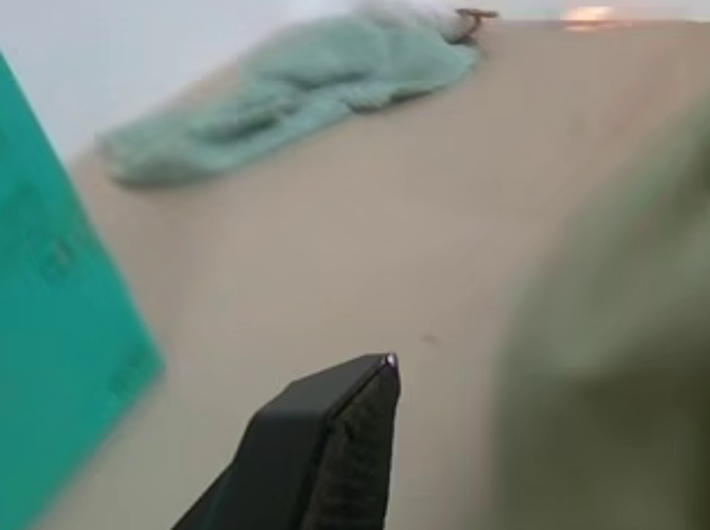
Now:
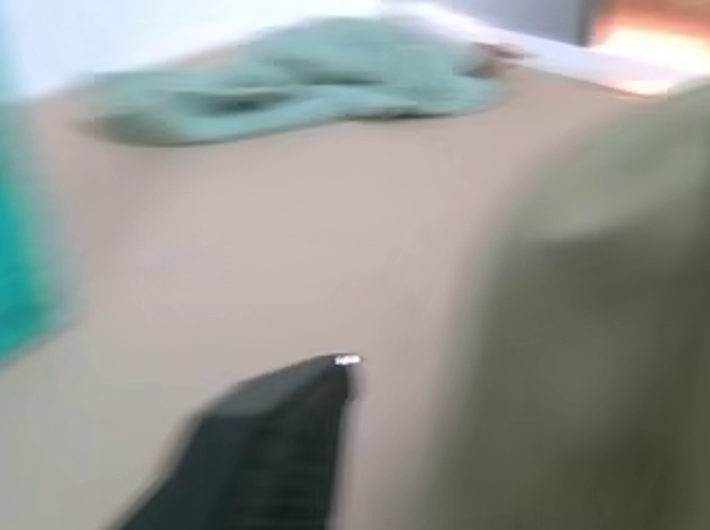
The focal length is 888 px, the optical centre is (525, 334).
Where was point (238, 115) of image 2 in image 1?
[254, 136]
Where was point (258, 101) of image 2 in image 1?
[269, 119]
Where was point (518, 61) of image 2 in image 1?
[492, 18]
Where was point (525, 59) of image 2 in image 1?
[497, 15]
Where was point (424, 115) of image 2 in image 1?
[418, 94]
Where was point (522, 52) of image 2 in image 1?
[494, 9]
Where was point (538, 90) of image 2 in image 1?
[524, 41]
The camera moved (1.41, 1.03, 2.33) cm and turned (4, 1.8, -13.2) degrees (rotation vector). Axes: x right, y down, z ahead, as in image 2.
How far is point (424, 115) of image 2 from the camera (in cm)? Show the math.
In image 1: (418, 94)
Lens distortion: small
With the camera's turn undone = (418, 94) rotated by (-4, -1.8, 13.2) degrees = (442, 137)
Disparity in y = 137 - 115 = 22 px
Pixels from centre = 137 - 334 = -197 px
Depth = (focal length * move down - pixels from centre * move ahead) / disparity = (888 * 1.03 - (-197) * 2.33) / 22 = (914.64 - (-459.01)) / 22 = 1373.65 / 22 = 62.4 cm
